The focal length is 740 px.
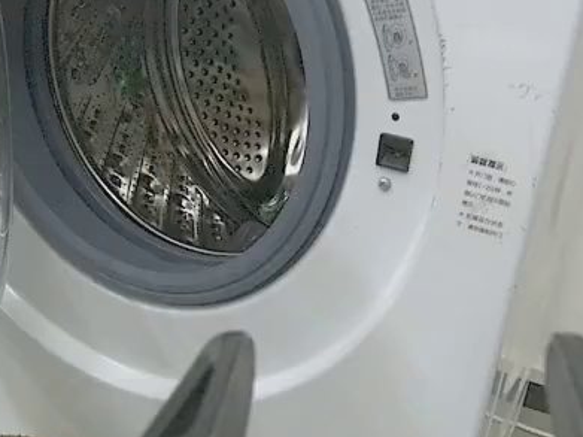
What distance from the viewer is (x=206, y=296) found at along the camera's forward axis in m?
0.582

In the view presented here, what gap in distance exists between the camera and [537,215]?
1.408 feet

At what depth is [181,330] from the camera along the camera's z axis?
0.603 metres

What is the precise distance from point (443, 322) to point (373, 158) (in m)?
0.116

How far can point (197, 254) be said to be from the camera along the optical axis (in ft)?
1.997

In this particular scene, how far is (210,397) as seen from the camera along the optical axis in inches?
3.78

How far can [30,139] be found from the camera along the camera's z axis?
2.145ft

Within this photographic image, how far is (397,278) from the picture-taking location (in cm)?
49.0

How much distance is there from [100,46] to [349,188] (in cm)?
36.2

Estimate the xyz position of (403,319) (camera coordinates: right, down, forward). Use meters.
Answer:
(0.074, 0.067, 0.482)

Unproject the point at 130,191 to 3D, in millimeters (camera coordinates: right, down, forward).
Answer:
(-152, -24, 734)

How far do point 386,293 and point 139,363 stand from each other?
0.811ft

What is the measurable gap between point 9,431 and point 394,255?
44.3 cm

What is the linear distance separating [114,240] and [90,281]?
0.041 m

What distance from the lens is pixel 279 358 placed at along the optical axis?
558mm

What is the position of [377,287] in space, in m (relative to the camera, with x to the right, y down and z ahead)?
(0.059, 0.047, 0.503)

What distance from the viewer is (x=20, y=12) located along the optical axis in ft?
2.097
